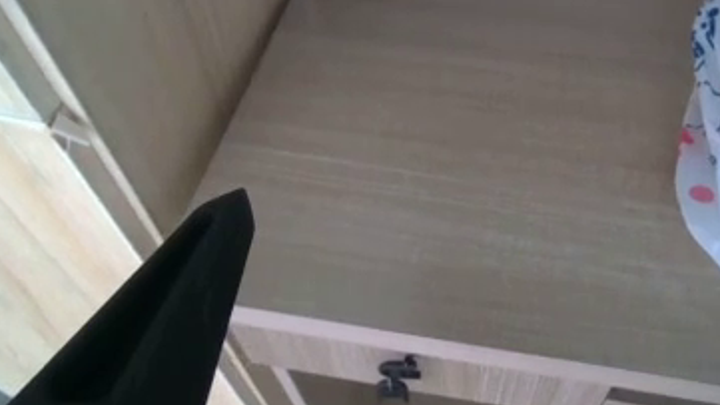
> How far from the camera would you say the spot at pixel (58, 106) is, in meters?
0.396
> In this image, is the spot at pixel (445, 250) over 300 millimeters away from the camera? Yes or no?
Yes
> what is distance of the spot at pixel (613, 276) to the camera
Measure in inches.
16.8
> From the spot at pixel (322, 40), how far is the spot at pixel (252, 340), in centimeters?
25.8
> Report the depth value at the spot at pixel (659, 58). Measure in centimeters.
54.8
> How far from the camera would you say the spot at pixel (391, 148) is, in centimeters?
50.7
